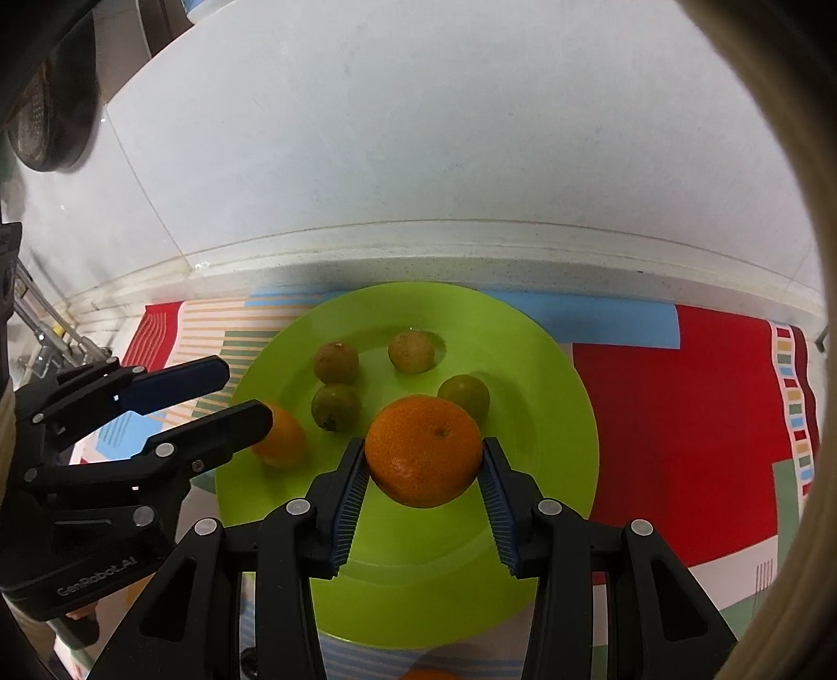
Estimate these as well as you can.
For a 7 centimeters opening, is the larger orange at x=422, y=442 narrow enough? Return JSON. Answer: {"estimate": true}
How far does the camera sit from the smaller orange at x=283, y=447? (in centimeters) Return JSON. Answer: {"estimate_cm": 15.5}
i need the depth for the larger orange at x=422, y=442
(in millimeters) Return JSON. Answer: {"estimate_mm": 102}
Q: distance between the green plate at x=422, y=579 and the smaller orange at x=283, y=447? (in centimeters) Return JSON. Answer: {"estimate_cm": 9.8}
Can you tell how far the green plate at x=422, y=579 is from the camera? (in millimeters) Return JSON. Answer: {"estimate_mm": 126}
